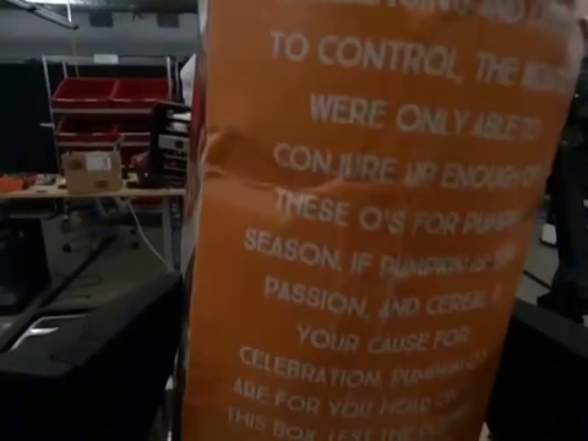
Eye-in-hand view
Prompt: How far off is the surface at (396, 255) from the surface at (227, 355)?
A) 0.003 m
B) 0.007 m
C) 0.034 m
D) 0.016 m
Response: C

Prompt: What's the as-the-crow-flies distance from the surface at (436, 287) to the surface at (233, 115)?
A) 0.012 m
B) 0.023 m
C) 0.042 m
D) 0.079 m
Response: C

Prompt: The surface at (233, 115) or the surface at (21, 294): which one is nearer the camera?
A) the surface at (233, 115)
B) the surface at (21, 294)
Response: A

Prompt: How much distance separates the camera from the surface at (436, 287)?
A) 0.014 m
B) 0.064 m
C) 0.030 m
Response: B

Prompt: how far apart the surface at (21, 294) and the surface at (324, 284)
A) 3.284 m
B) 4.731 m
Response: A

Prompt: What's the distance to the surface at (79, 39) from the camera position?
A) 4.464 m
B) 9.561 m
Response: A

